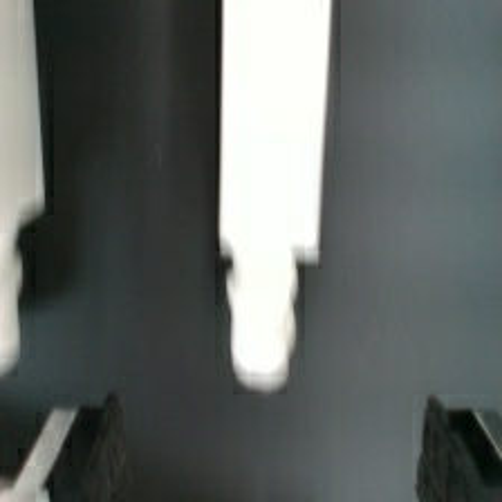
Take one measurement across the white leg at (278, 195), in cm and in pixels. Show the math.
Real span ≈ 3.0 cm
Edges: (221, 194), (319, 196)
Apparent span = √((319 − 221)² + (196 − 194)²) = 98 px
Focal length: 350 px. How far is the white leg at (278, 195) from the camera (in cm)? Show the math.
Depth = focal length × real span ÷ apparent span = 350 × 3.0 ÷ 98 = 10.7 cm
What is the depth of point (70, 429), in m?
0.07
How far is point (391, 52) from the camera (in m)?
0.13
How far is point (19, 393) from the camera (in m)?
0.14
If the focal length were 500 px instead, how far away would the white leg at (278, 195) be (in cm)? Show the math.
Depth = focal length × real span ÷ apparent span = 500 × 3.0 ÷ 98 = 15.3 cm
